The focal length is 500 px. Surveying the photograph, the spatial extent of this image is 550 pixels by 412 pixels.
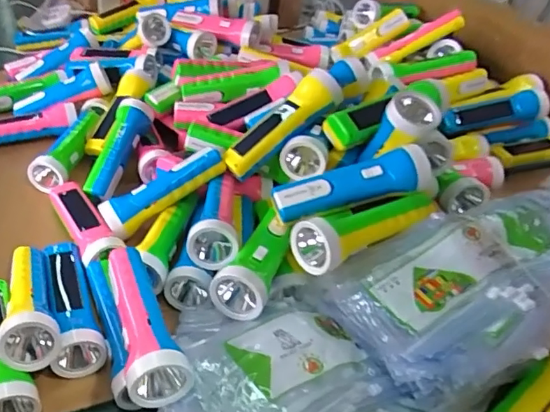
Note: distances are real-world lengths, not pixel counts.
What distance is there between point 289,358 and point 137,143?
42.1 centimetres

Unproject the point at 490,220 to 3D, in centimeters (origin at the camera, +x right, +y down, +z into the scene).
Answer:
(20.7, 1.4, 55.0)

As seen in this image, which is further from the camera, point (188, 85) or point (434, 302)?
point (188, 85)

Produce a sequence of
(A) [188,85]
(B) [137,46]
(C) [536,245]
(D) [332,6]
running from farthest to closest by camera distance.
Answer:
(D) [332,6] > (B) [137,46] > (A) [188,85] > (C) [536,245]

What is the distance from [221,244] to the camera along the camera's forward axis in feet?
1.774

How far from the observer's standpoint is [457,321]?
464mm

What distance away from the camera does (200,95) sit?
0.760m

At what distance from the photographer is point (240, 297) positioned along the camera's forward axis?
19.56 inches

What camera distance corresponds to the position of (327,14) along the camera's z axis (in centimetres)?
124.7

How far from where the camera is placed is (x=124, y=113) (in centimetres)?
72.0

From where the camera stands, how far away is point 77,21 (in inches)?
40.25

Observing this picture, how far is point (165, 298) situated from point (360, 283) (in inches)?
8.09

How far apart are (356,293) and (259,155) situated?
217mm

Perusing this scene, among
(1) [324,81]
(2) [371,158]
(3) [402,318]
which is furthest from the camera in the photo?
(1) [324,81]

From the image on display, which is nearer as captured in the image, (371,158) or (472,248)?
(472,248)

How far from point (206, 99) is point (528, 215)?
0.441m

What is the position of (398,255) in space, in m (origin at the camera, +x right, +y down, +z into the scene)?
(0.116, 0.048, 0.523)

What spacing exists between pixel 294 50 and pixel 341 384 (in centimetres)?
68.8

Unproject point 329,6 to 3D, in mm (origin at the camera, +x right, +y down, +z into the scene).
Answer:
(126, -494, 1305)

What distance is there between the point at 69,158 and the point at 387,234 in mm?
436

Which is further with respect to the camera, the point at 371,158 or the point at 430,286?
the point at 371,158

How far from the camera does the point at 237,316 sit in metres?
0.490

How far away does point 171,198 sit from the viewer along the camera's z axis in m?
0.610
